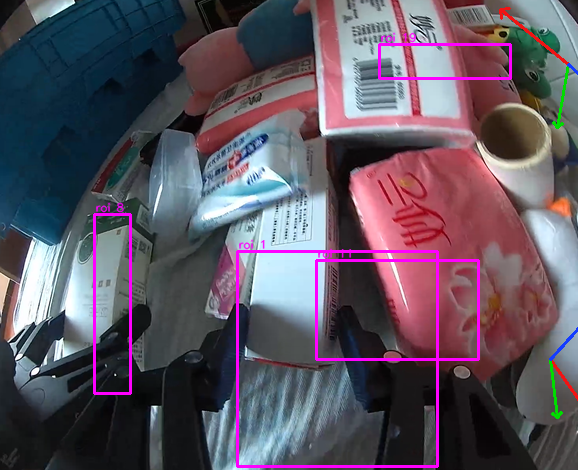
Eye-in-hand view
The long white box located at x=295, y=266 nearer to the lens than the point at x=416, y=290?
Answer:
no
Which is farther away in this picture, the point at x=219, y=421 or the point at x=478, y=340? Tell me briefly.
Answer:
That's the point at x=219, y=421.
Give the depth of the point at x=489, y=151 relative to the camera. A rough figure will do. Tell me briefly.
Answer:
It's roughly 0.09 m from the lens.
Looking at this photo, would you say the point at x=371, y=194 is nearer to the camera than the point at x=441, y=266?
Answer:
no
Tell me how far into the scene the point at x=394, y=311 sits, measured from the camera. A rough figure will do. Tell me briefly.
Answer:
About 0.09 m.
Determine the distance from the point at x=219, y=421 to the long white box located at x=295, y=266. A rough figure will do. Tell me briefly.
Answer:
It's about 0.11 m.
